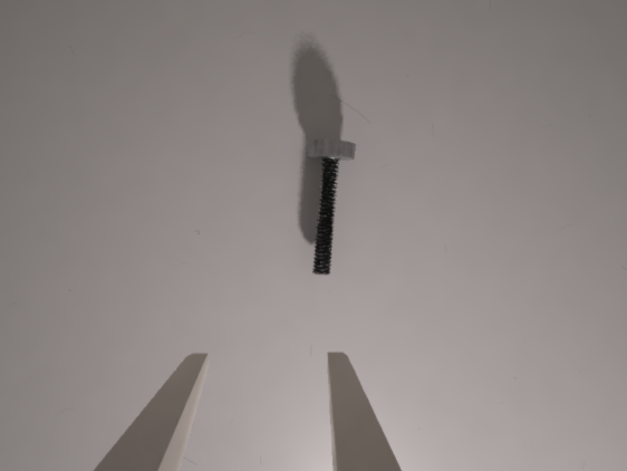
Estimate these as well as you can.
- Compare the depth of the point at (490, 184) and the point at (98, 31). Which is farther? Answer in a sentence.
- Seen from the camera, of the point at (490, 184) and the point at (98, 31) the further one is the point at (490, 184).
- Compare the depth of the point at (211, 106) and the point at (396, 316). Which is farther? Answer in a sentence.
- Seen from the camera, of the point at (211, 106) and the point at (396, 316) the further one is the point at (396, 316).
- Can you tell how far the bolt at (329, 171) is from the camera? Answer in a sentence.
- Seen from the camera, the bolt at (329, 171) lies at a depth of 14.6 centimeters.
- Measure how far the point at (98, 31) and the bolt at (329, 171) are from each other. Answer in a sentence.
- Measured point to point, the point at (98, 31) and the bolt at (329, 171) are 10.3 centimeters apart.
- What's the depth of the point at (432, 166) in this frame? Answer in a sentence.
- The point at (432, 166) is at a depth of 16.6 centimeters.
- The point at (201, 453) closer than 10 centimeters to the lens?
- no
